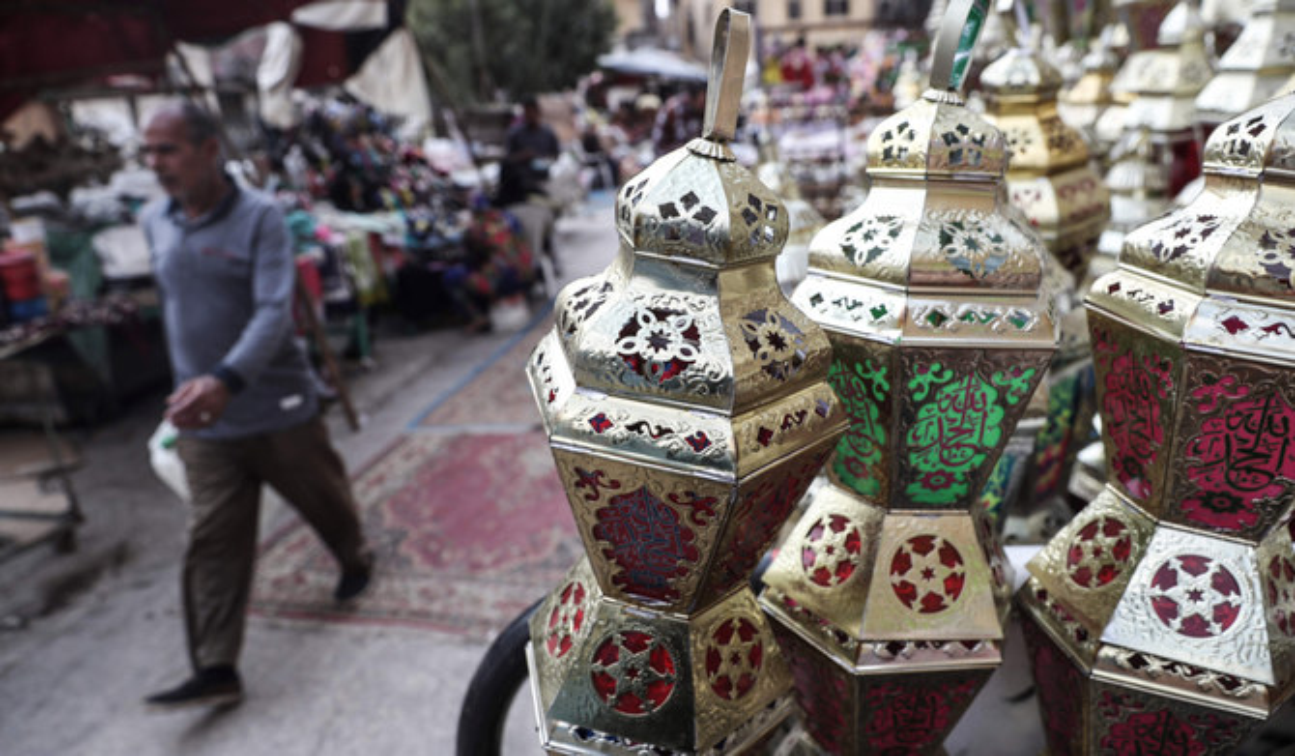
Could you tell me whether the man walking @ (234, 393) would fit into a gap 90 centimetres wide?
Yes
How far apart are the man's brown shoe @ (201, 691) and the man walking @ (234, 393) in real space, point to point, in centimetres? Don't use digits.
Ninety centimetres
Looking at the picture, what's the actual width of the man's brown shoe @ (201, 691), in centimetres? Don't use digits.
Ten centimetres
how long is the man walking @ (234, 393) actually, not in the image
(Unit: centimetres) Don't use digits.
One hundred sixty-six centimetres
I wonder which is bigger, the man's brown shoe @ (201, 691) or the white plastic bag @ (169, 459).
The man's brown shoe
